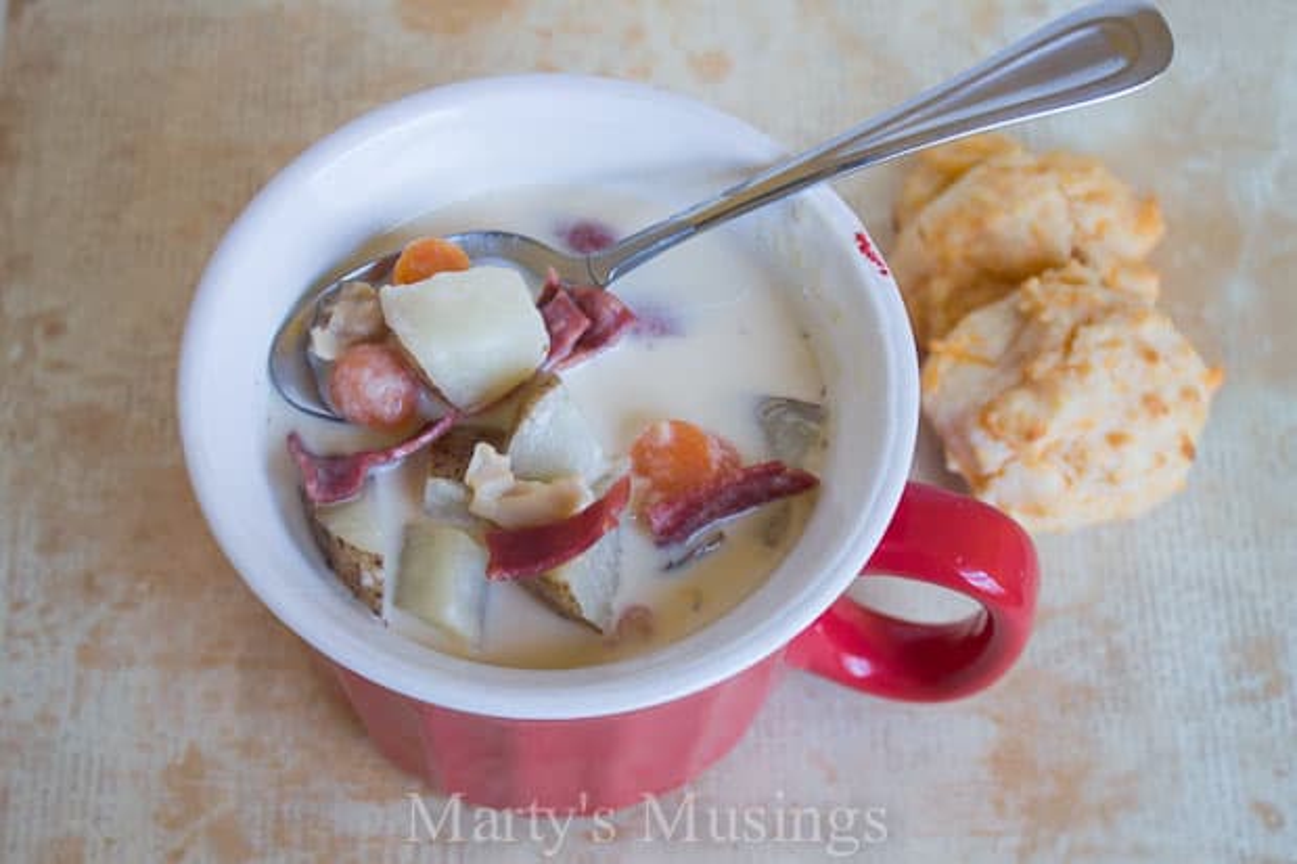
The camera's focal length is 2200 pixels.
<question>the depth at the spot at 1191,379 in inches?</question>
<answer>That's 17.2in.</answer>
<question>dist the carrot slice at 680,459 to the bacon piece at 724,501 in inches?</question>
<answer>Best guess: 0.4in.</answer>
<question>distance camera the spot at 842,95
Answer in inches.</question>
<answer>About 19.8in.</answer>
